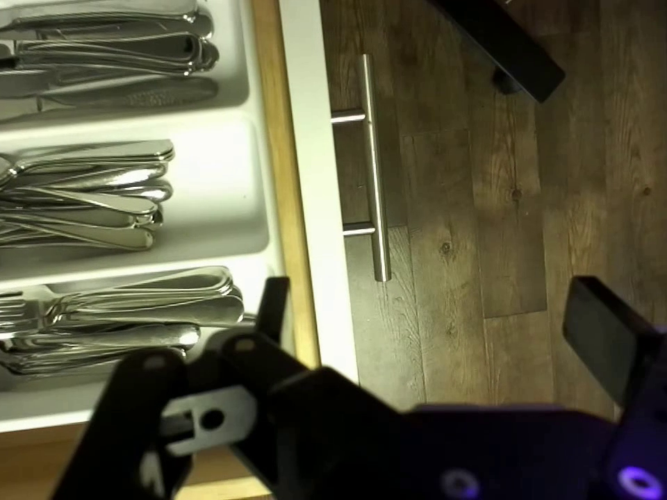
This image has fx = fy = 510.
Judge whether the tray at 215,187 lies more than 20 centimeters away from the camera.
Yes.
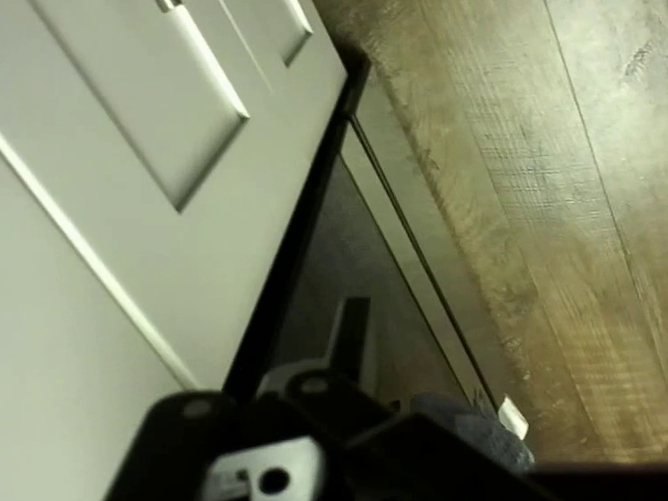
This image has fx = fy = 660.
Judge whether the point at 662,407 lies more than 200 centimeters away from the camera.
No.
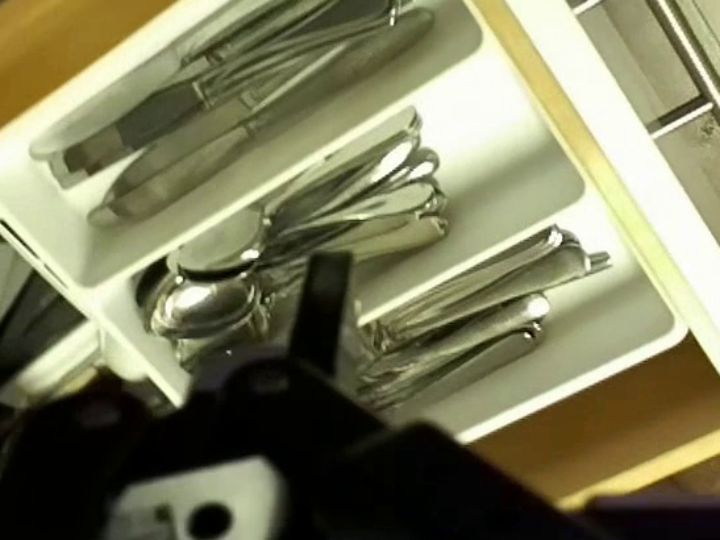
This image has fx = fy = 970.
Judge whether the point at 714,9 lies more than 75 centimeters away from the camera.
Yes.
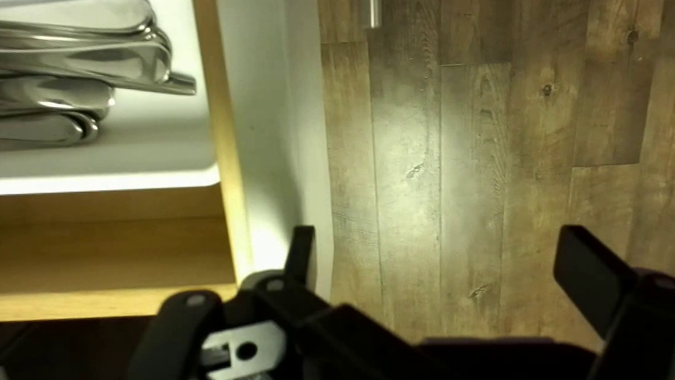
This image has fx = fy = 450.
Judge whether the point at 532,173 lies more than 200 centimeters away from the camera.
No.
